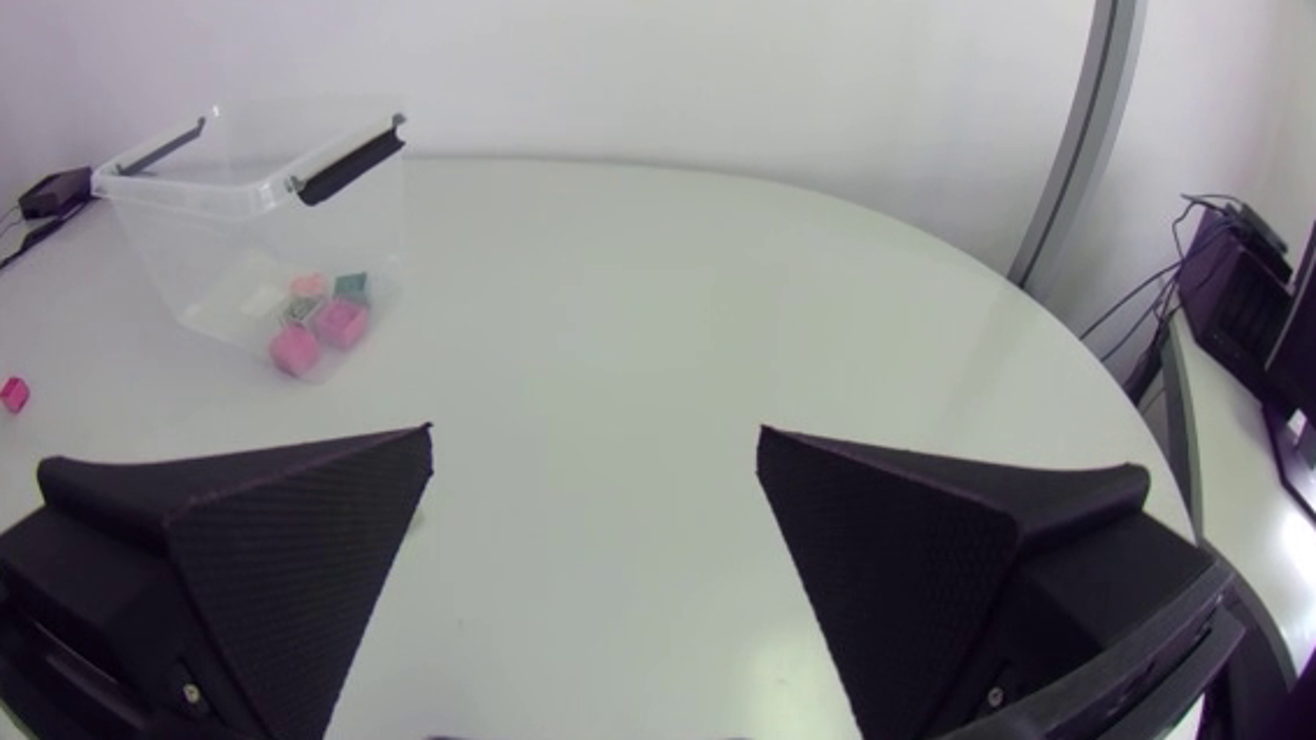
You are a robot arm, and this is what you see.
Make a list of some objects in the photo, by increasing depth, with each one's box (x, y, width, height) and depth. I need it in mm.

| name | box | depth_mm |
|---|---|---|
| clear plastic storage box | [93, 97, 311, 281] | 269 |
| pink cube | [269, 325, 51, 51] | 350 |
| teal cube | [334, 271, 35, 35] | 369 |
| pink cube | [313, 299, 56, 51] | 372 |

